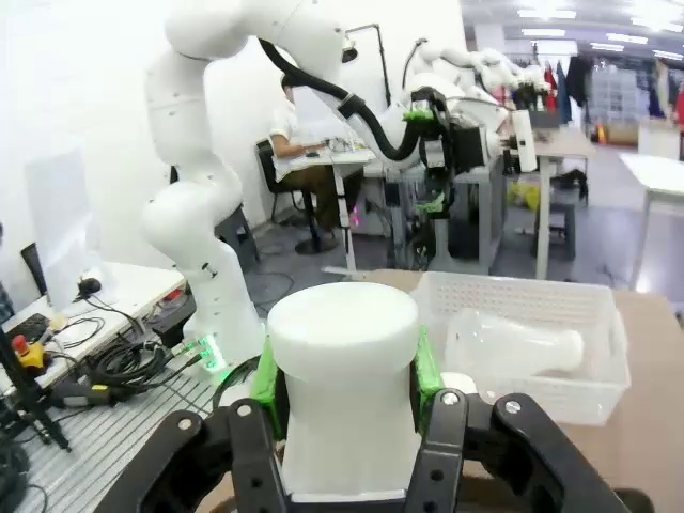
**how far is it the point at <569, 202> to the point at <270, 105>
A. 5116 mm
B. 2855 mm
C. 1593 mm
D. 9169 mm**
B

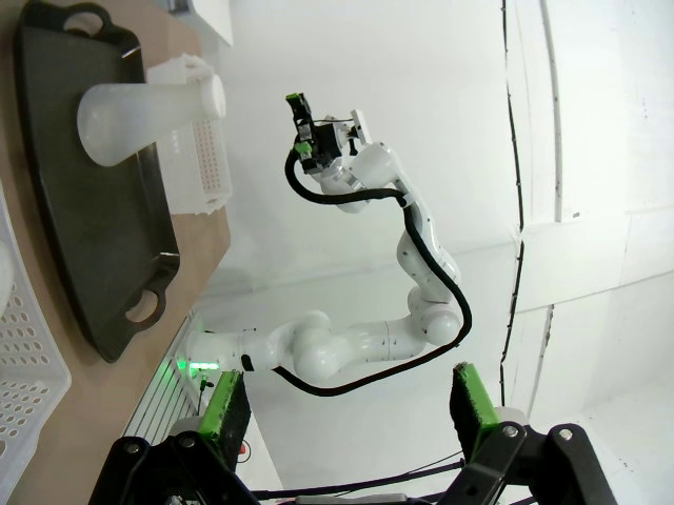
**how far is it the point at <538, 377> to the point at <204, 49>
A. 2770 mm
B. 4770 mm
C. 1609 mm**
A

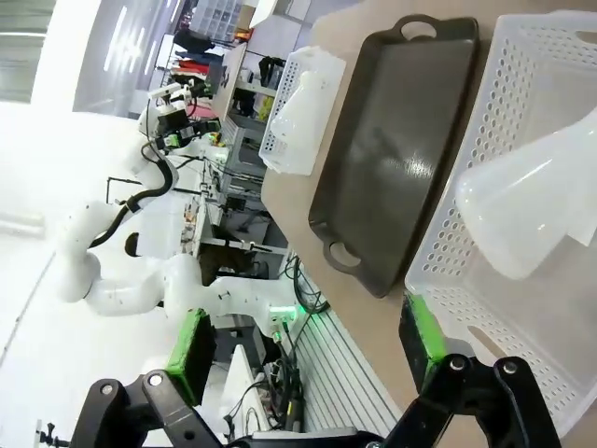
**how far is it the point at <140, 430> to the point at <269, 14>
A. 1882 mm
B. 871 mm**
A

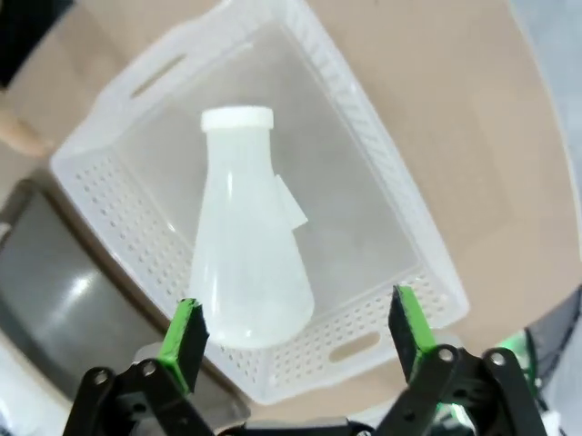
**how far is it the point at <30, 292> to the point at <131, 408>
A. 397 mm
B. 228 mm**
A

